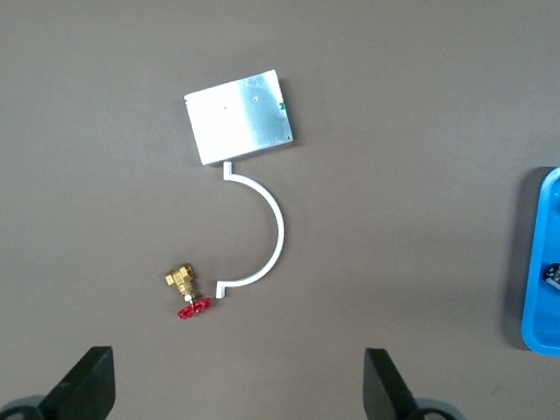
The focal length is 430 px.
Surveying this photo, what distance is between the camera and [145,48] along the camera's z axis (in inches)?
24.04

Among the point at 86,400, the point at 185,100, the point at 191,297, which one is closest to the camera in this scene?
the point at 86,400

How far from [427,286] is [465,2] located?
400 mm

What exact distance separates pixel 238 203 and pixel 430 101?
308 mm

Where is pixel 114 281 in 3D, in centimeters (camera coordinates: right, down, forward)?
(-25.4, 10.9, 64.1)

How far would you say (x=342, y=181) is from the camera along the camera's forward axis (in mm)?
615

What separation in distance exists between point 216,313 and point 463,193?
39.9cm

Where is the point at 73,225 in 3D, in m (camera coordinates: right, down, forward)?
(-0.316, 0.024, 0.637)

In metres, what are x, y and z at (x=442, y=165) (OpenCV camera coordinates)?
(0.229, -0.064, 0.608)

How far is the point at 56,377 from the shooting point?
0.657 metres

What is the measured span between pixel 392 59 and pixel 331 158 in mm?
161

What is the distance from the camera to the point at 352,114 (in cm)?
60.7

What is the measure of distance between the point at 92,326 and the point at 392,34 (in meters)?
0.621

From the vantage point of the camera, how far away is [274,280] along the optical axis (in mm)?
631

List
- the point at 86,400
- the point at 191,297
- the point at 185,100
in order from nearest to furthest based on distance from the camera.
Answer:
the point at 86,400 < the point at 185,100 < the point at 191,297

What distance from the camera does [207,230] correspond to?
63.0cm

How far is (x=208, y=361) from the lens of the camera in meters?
0.645

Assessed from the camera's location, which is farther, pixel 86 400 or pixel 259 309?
pixel 259 309

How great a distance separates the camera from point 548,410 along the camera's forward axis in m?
0.631

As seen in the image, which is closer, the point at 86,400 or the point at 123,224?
the point at 86,400

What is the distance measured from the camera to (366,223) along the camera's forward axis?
2.031 feet

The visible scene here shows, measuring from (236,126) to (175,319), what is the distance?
0.305 m

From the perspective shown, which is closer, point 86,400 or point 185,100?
point 86,400
